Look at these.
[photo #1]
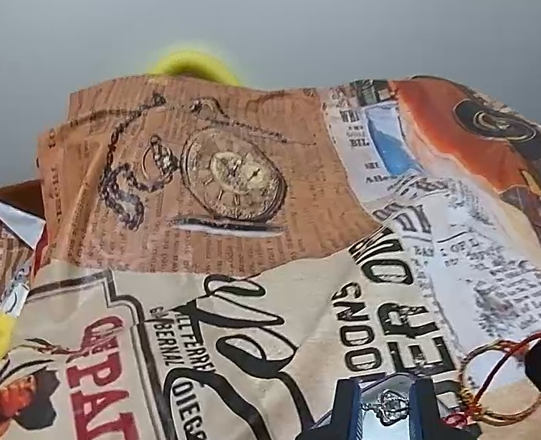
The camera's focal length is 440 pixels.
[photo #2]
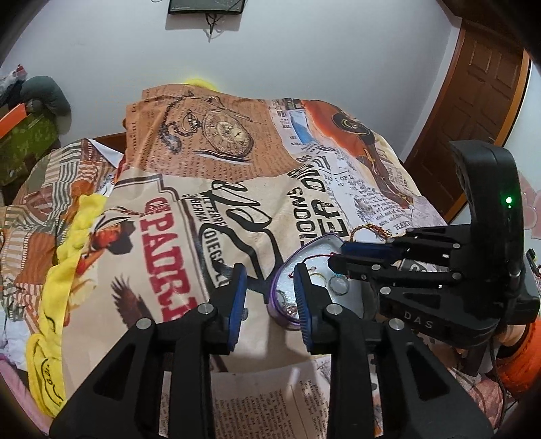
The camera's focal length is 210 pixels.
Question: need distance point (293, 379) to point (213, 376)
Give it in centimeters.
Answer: My estimate is 6.5 cm.

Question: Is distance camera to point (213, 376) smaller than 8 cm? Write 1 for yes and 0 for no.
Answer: 0

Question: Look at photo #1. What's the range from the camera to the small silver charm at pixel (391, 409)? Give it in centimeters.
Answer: 21.6 cm, roughly.

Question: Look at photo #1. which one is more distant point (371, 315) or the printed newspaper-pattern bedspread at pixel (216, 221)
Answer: The printed newspaper-pattern bedspread at pixel (216, 221) is the farther one.

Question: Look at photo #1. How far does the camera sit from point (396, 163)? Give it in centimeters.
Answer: It's 61.3 cm away.

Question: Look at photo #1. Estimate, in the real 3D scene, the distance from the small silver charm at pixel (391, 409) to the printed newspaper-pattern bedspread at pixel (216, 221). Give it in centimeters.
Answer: About 29.3 cm, straight-line.

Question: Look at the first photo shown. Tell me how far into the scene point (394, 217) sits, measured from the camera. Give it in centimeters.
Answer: About 39.8 cm.

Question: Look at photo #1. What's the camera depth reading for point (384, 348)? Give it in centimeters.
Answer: About 26.2 cm.

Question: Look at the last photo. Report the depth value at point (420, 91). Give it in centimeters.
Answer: I'd say 132.6 cm.

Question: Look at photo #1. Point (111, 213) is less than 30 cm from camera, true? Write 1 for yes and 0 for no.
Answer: 0

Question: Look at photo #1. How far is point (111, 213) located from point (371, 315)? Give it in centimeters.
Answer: ~28.5 cm

